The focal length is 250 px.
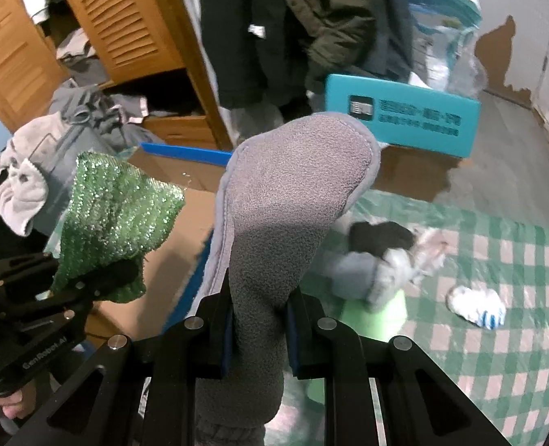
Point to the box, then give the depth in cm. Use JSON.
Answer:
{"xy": [185, 178], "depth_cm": 41.1}

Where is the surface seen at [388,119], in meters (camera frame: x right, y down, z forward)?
(0.235, -0.207, 0.441)

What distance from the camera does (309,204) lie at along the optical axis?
0.325 feet

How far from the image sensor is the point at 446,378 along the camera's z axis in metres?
0.051

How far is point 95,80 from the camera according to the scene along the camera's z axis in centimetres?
78.4

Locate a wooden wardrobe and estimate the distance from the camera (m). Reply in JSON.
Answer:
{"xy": [120, 19], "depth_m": 0.469}

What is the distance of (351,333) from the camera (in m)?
0.076

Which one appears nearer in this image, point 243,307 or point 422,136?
point 243,307

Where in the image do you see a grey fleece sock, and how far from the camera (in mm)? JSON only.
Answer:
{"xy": [291, 202], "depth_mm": 103}

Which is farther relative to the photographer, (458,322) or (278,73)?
(278,73)

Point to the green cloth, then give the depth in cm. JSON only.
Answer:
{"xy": [116, 215], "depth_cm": 14.2}

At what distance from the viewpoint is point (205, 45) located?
0.479m

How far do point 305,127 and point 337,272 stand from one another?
0.219 meters

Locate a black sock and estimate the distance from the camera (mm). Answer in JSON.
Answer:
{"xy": [380, 237], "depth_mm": 284}

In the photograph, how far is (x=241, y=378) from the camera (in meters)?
0.090

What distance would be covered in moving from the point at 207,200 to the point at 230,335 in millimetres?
352

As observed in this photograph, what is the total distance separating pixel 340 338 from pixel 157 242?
0.135 meters

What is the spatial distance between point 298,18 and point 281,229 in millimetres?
552

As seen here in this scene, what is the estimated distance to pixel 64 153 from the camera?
18.93 inches

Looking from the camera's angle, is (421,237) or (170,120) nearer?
(421,237)

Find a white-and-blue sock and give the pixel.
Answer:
(474, 306)

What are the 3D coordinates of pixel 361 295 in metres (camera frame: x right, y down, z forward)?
(0.106, 0.088, 0.284)

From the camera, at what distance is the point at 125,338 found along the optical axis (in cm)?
6.5
